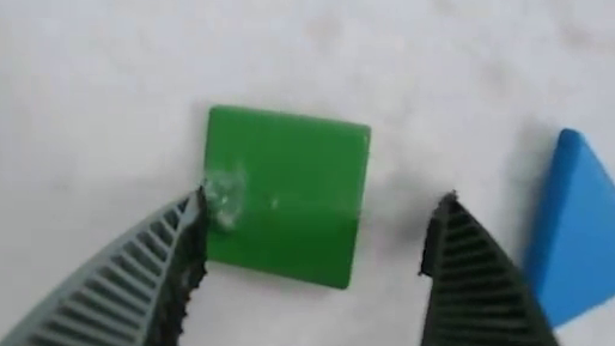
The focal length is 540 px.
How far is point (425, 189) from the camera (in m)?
0.123
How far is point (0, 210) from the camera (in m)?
0.135
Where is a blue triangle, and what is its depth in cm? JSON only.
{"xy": [576, 229], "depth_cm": 11.1}
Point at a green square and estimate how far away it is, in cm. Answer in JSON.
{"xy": [284, 192], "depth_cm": 11.8}
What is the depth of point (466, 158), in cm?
12.1
